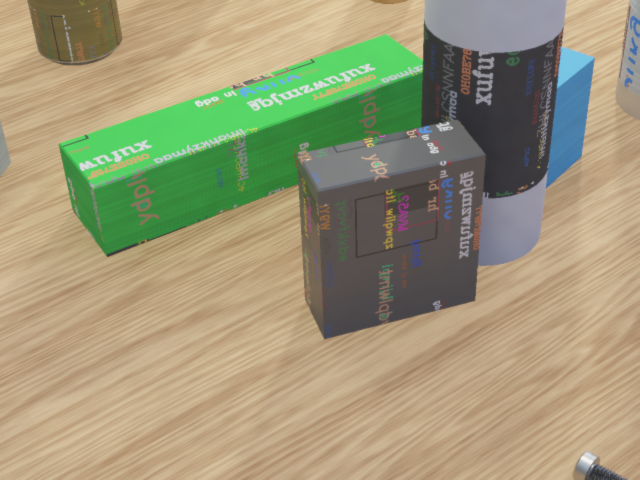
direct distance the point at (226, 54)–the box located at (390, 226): 11 in
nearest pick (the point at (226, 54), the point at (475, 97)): The point at (475, 97)
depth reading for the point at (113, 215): 21 in
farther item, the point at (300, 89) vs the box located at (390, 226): The point at (300, 89)
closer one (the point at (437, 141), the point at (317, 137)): The point at (437, 141)
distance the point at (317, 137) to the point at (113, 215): 4 in
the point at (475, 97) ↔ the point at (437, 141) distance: 1 in
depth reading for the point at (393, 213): 19 in
